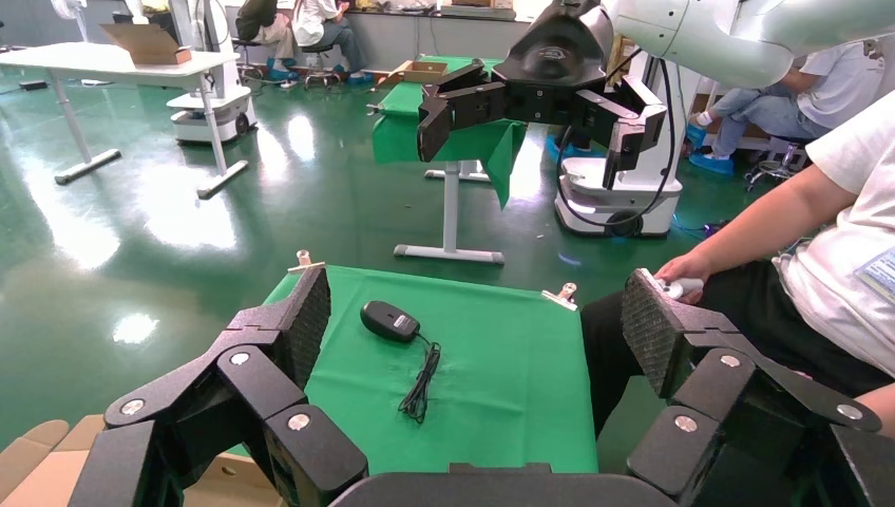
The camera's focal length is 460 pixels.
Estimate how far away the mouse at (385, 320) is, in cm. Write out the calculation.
Actual span ≈ 10.9 cm
Opposite edges: (361, 308), (415, 335)
Span in the image = sqrt((415 - 361)^2 + (335 - 308)^2) = 60 px
Distance = focal length * actual span / span in the image = 460 * 10.9 / 60 = 83.6 cm
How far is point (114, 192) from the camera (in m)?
3.09
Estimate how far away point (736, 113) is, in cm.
315.7
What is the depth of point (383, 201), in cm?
312.6
